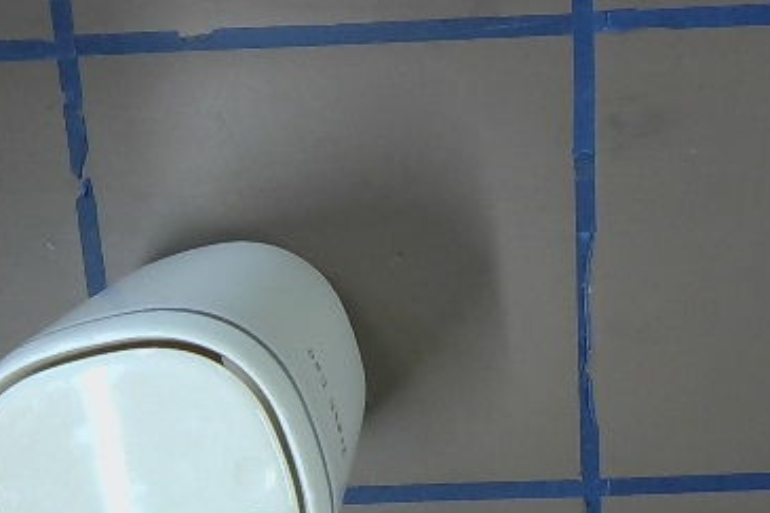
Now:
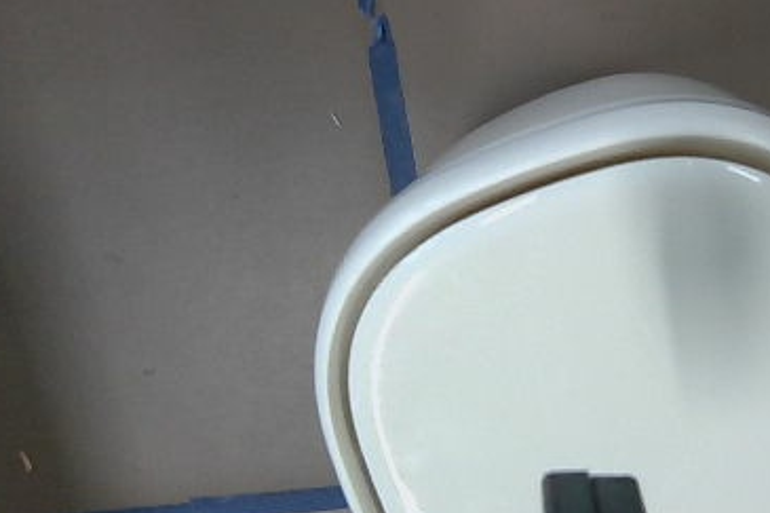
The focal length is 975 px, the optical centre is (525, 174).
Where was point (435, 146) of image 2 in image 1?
[121, 270]
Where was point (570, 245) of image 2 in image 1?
[101, 390]
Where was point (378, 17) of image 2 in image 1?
[84, 180]
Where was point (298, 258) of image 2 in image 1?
[19, 336]
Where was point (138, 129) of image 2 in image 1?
out of view
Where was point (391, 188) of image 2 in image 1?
[87, 295]
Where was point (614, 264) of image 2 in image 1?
[126, 403]
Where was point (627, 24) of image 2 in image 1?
[255, 202]
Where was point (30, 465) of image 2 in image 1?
out of view
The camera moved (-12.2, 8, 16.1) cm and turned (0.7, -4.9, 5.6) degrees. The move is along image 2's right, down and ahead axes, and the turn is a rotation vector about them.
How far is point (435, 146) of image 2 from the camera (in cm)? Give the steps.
Same point in image 1: (121, 270)
Lens distortion: small
With the camera's turn undone = (121, 270) rotated by (-0.7, 4.9, -5.6) degrees = (226, 313)
Parallax in x = 226 - 435 = -209 px
Pixels from centre = 226 - 525 = -299 px
Depth = (focal length * move right - pixels from centre * move ahead) / parallax = (975 * (-12.2) - (-299) * 16.1) / (-209) = (-11895 - (-4813.9)) / (-209) = -7081.1 / (-209) = 33.9 cm
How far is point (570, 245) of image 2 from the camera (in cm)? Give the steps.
Same point in image 1: (101, 390)
Lens distortion: small
With the camera's turn undone = (101, 390) rotated by (-0.7, 4.9, -5.6) degrees = (218, 431)
Parallax in x = 218 - 570 = -352 px
Pixels from centre = 218 - 525 = -307 px
Depth = (focal length * move right - pixels from centre * move ahead) / parallax = (975 * (-12.2) - (-307) * 16.1) / (-352) = (-11895 - (-4942.7)) / (-352) = -6952.3 / (-352) = 19.8 cm
